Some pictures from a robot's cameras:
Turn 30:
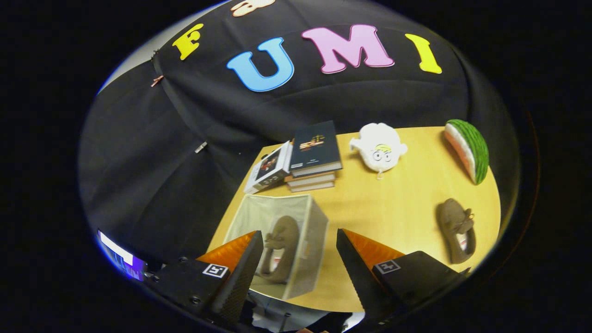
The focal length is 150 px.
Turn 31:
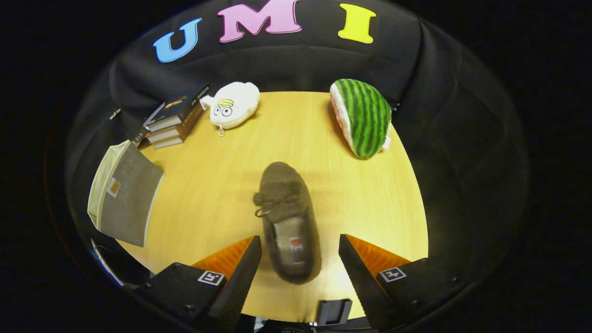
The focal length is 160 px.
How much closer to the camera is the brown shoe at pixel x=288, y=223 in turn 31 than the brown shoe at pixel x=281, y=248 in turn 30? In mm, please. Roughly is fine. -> 185mm
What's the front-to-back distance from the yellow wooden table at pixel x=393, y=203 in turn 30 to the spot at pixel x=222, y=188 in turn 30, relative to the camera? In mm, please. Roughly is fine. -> 708mm
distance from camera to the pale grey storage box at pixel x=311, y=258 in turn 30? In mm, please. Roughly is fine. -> 268mm
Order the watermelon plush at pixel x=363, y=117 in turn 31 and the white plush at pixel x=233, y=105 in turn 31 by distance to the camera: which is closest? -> The watermelon plush
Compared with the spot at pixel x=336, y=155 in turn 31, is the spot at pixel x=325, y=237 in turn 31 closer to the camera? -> Yes
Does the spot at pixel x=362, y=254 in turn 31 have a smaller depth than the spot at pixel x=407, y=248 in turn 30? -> Yes
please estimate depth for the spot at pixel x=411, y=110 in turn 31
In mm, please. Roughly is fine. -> 632mm
